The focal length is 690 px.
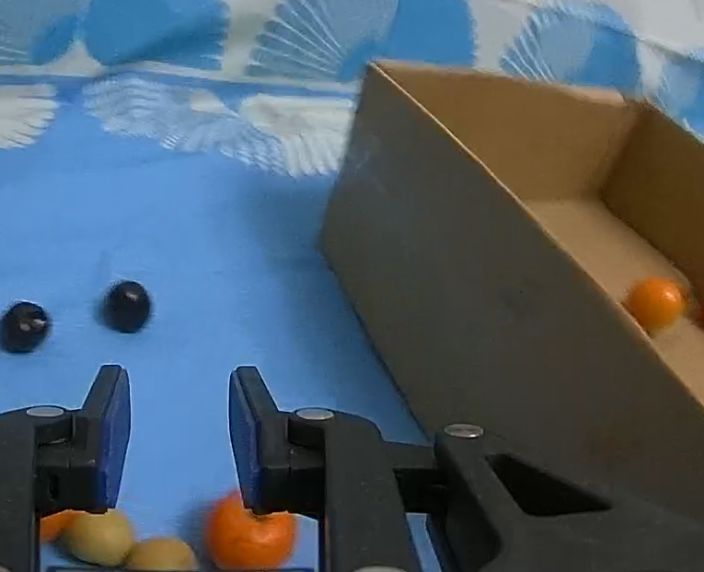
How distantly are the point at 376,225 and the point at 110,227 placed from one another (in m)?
0.168

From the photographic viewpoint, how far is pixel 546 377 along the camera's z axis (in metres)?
0.287

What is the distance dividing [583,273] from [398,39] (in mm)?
475

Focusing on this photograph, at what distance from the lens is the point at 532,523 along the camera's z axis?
0.077 metres

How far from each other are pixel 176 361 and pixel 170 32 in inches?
13.39

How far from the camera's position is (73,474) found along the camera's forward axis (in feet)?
0.311

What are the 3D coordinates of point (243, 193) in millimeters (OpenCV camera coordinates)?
(-79, -67, 494)

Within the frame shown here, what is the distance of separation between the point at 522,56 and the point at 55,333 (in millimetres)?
628

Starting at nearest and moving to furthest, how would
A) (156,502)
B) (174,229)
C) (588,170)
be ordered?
1. (156,502)
2. (174,229)
3. (588,170)

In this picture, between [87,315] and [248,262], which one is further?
[248,262]

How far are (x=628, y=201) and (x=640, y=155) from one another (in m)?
0.041

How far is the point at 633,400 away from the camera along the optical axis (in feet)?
0.805

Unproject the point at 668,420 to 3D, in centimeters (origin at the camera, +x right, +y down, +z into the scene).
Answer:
(11.9, 5.0, 23.1)

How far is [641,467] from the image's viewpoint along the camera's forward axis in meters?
0.240

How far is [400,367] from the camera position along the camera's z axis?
38.3cm

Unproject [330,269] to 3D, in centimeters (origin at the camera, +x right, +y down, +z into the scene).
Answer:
(-1.4, -1.1, 45.7)

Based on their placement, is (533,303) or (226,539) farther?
(533,303)

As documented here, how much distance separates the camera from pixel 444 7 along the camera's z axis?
68.2cm

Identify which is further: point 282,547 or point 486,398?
point 486,398

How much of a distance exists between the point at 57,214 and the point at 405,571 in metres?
0.400

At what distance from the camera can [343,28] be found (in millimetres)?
635

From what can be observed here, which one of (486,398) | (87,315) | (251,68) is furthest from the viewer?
(251,68)

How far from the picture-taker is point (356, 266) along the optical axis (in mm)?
429
